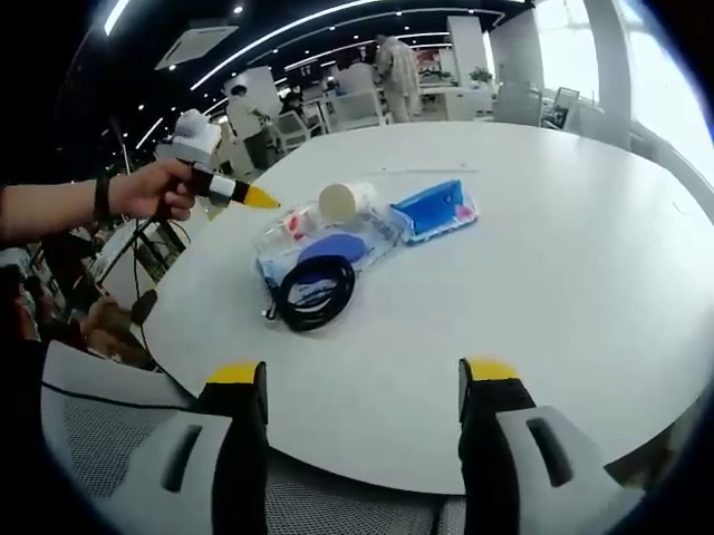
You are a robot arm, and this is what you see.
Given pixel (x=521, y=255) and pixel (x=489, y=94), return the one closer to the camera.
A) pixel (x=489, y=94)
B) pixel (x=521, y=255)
B
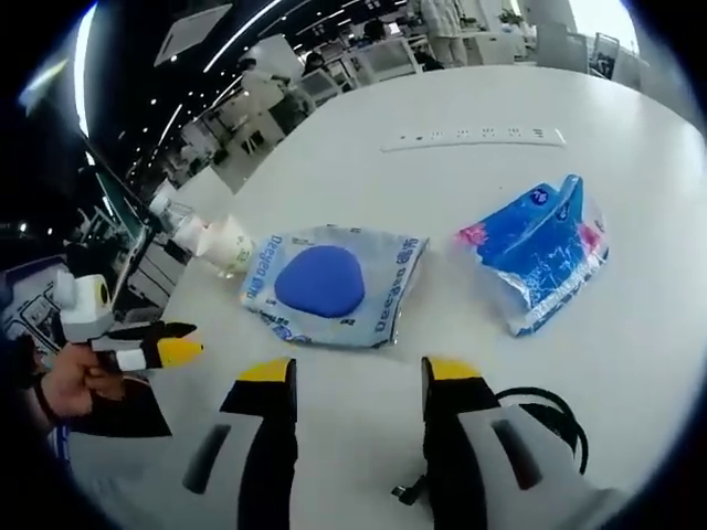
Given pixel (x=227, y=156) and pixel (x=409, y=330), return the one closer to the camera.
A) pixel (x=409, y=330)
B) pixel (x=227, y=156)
A
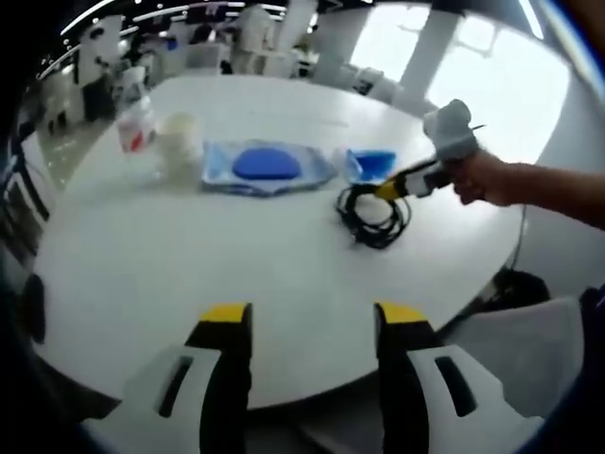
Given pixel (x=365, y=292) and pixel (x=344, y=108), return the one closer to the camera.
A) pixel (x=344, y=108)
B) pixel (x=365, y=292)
B
